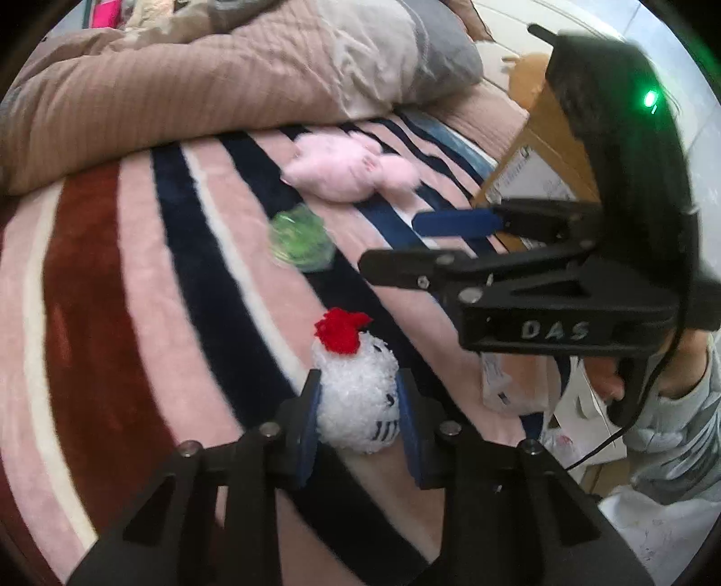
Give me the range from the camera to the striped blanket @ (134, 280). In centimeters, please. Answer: 12.0 cm
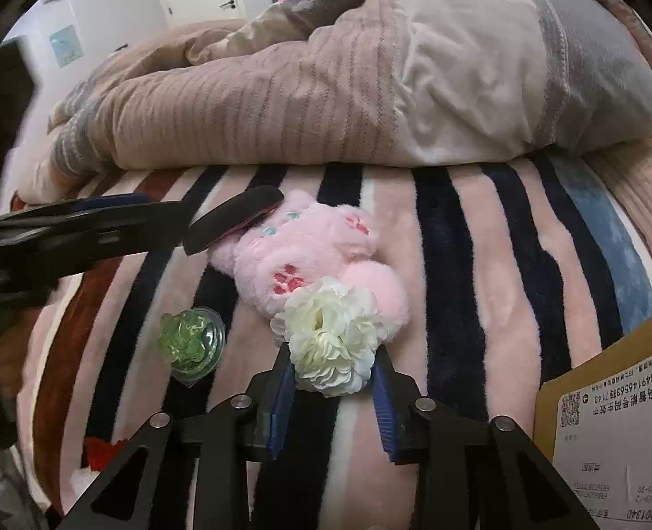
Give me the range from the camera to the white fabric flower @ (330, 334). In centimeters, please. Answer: 10.0 cm
